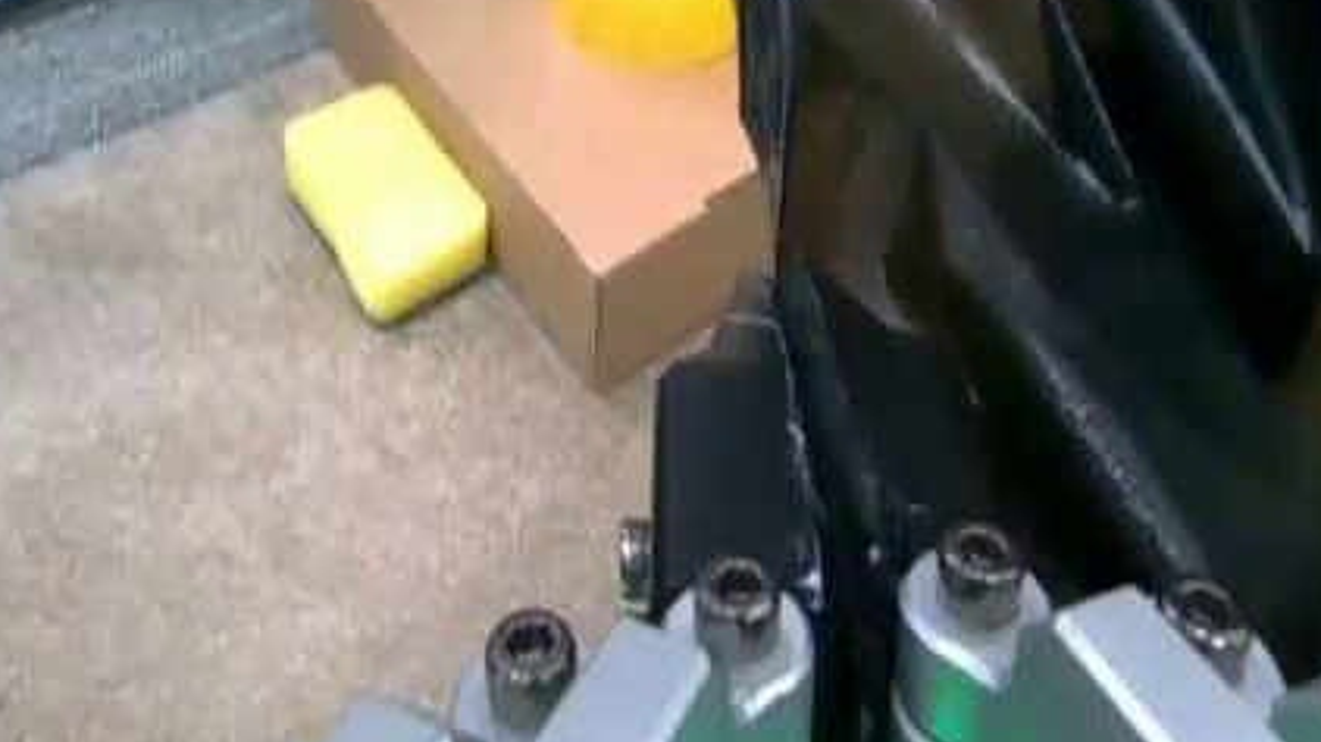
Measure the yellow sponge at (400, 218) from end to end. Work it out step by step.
Actual size ≈ 11.0 cm
Opposite edges: (331, 104), (443, 288)
Size in the image = √((443 - 331)² + (288 - 104)²) = 215 px
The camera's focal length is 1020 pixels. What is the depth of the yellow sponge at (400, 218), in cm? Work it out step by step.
Distance from the camera = focal length · actual size / size in the image = 1020 · 11.0 / 215 = 52.2 cm
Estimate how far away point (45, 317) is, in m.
0.487
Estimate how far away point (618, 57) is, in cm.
55.5
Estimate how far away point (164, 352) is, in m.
0.483
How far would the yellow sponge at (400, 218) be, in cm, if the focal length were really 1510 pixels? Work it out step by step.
Distance from the camera = focal length · actual size / size in the image = 1510 · 11.0 / 215 = 77.3 cm
